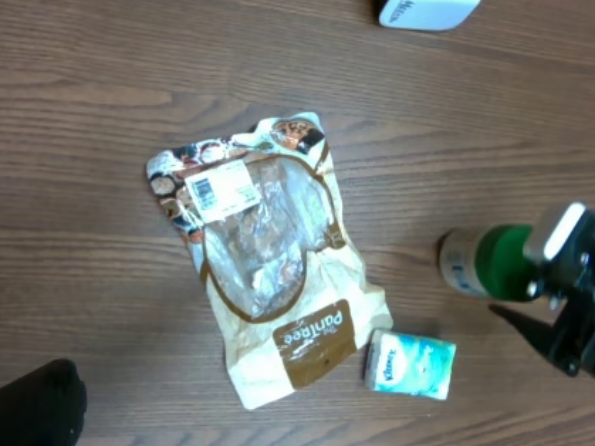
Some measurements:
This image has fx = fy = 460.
estimated 3D distance, the surface at [29, 232] to the surface at [33, 87]	11.4 centimetres
estimated 3D distance, the surface at [404, 272] to the surface at [422, 313]	4.5 centimetres
estimated 3D distance, the surface at [497, 47] to the surface at [48, 222]	45.7 centimetres
viewer distance to the surface at [422, 313]	44.1 centimetres
the surface at [48, 222] camera distance	36.8 centimetres
nearer item, the surface at [33, 87] vs the surface at [401, 219]	the surface at [33, 87]
larger camera distance the surface at [497, 47] or the surface at [29, 232]	the surface at [497, 47]
